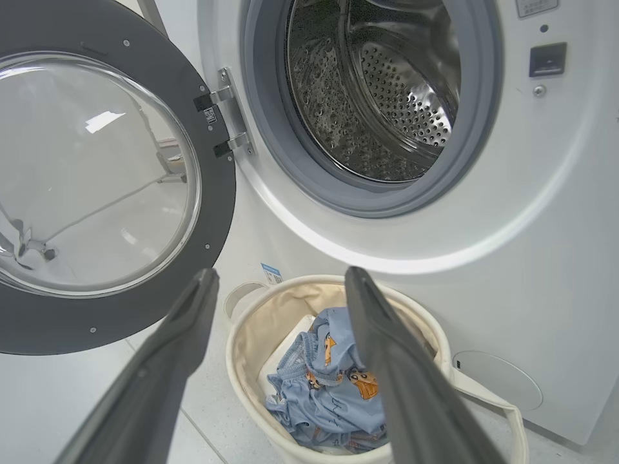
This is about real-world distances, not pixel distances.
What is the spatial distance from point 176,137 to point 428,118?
1.634 ft

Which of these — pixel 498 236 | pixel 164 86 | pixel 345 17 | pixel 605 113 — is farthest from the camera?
pixel 345 17

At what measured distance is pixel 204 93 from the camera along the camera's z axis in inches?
17.92

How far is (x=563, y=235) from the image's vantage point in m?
0.284

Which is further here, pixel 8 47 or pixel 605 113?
pixel 8 47

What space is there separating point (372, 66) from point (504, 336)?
54.7 cm

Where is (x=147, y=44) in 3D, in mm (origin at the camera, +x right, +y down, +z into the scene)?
(-208, -241, 383)

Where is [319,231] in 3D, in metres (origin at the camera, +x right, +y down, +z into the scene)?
(0.014, -0.001, 0.545)

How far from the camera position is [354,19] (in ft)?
2.026

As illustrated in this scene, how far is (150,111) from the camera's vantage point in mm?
405

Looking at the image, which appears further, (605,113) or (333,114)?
(333,114)

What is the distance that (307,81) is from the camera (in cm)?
61.8

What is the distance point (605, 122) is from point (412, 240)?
230 millimetres

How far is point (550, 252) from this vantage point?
299mm

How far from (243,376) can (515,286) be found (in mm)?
336

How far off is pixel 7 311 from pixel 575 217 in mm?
581

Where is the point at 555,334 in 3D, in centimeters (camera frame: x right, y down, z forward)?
(25.1, 10.6, 34.1)

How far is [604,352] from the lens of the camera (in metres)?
0.316

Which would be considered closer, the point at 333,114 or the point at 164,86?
the point at 164,86

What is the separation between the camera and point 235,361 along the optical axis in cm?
43.1

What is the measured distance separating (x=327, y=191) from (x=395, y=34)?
36.0 centimetres

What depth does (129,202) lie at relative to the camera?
427 mm

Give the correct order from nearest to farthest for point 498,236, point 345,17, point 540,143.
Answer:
point 540,143 < point 498,236 < point 345,17
